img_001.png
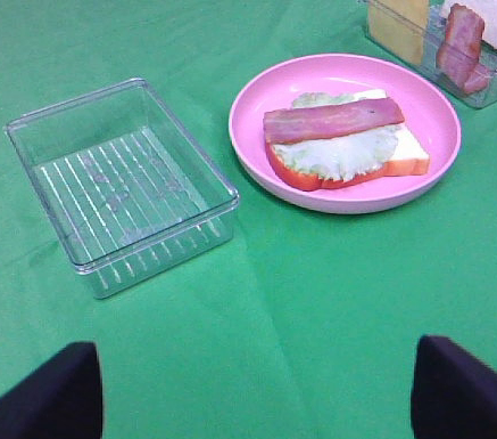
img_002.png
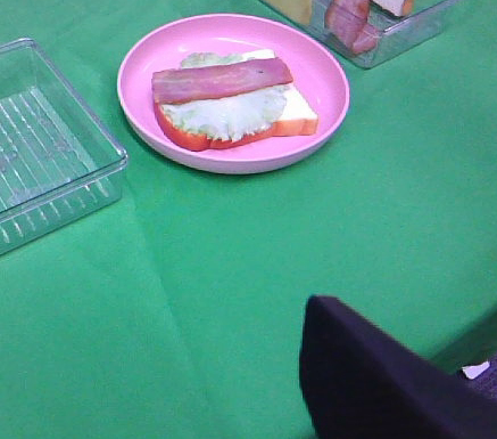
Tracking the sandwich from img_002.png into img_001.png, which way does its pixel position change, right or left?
right
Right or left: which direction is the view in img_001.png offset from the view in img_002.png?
left
